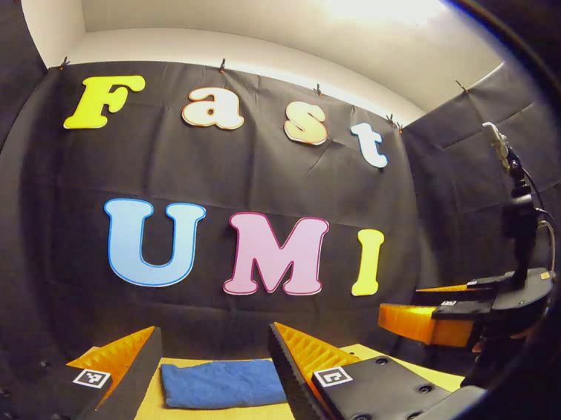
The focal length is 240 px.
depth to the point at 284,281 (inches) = 31.1
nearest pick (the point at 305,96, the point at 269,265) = point at 269,265
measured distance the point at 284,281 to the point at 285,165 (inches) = 18.6
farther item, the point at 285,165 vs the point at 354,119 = point at 354,119
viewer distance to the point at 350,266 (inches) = 35.5
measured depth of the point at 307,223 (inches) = 33.3
